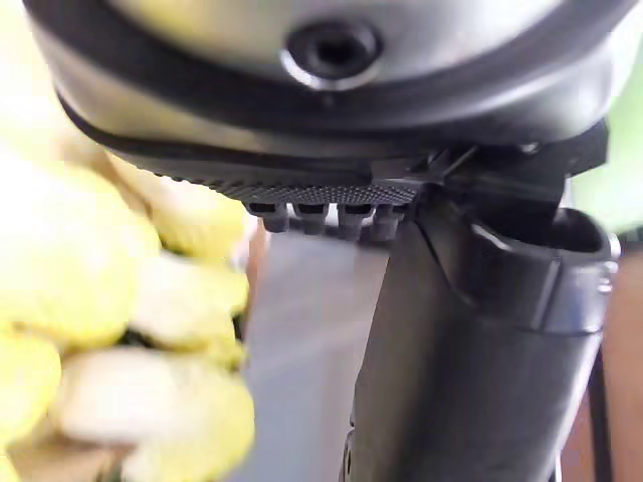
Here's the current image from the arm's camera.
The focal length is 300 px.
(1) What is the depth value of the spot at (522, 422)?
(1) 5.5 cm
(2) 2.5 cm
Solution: 1
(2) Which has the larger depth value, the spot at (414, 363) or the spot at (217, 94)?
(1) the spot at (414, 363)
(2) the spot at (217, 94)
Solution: 1
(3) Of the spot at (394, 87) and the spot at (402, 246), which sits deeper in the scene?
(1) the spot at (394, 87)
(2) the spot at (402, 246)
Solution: 2
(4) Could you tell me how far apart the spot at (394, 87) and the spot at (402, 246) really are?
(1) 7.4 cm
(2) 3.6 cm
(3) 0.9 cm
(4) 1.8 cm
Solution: 2
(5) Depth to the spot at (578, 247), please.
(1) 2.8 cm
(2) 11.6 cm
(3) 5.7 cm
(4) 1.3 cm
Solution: 3
